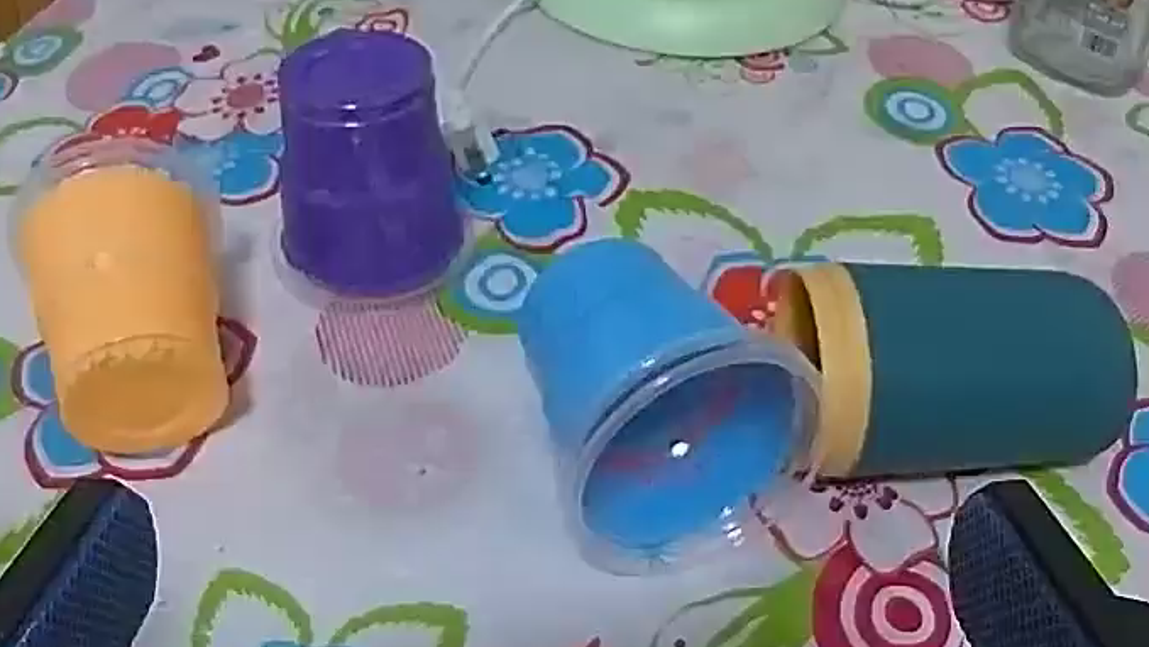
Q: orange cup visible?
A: Yes.
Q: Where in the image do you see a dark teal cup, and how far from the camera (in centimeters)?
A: (967, 375), 28 centimeters
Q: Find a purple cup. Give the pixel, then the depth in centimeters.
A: (366, 166), 34 centimeters
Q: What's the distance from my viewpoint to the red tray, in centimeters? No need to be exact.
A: Not in this picture.
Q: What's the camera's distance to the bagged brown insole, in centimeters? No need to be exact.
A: Not found.
